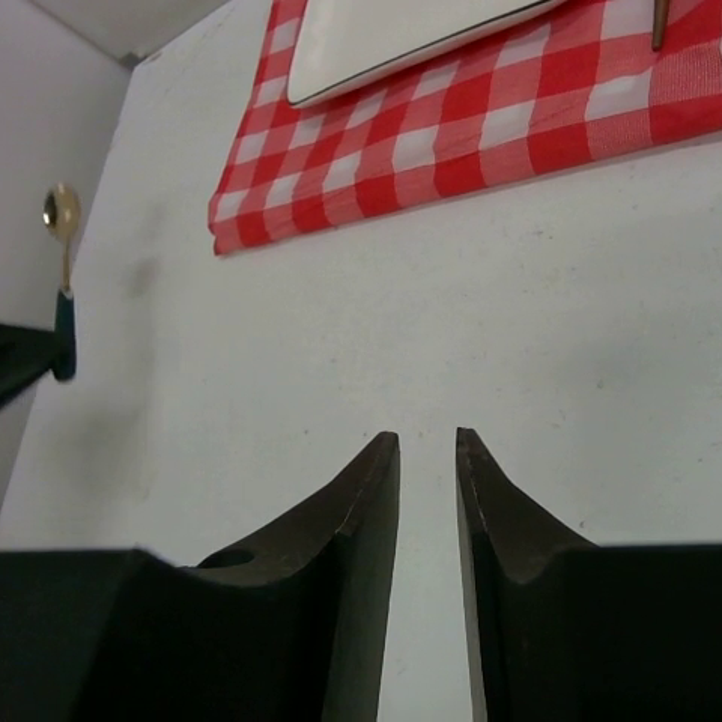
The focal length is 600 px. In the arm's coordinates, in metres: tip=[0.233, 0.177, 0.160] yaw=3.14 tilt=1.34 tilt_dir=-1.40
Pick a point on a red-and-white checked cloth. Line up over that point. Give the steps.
Red-and-white checked cloth: pixel (567, 89)
Where the gripper would land: (627, 514)
Gap right in the picture ≈ 0.008 m (measured parallel to the ground, though from here the point appears left of the landing spot)
Gap up in the picture ≈ 0.215 m
Picture right, in the arm's axes = (cos(yaw), sin(yaw)) = (cos(3.14), sin(3.14)) = (-1.000, 0.002)
Picture up, in the arm's axes = (-sin(yaw), cos(yaw)) = (-0.002, -1.000)
Move = gap right * picture right + gap up * picture up = 0.008 * (-1.000, 0.002) + 0.215 * (-0.002, -1.000) = (-0.008, -0.215) m
Goal = tip + move = (0.233, 0.177) + (-0.008, -0.215) = (0.225, -0.038) m
Distance to move = sqrt((-0.008)^2 + (-0.215)^2) = 0.215 m
Lined up before moving (within 0.02 m)? 0.215 >= 0.02, so no
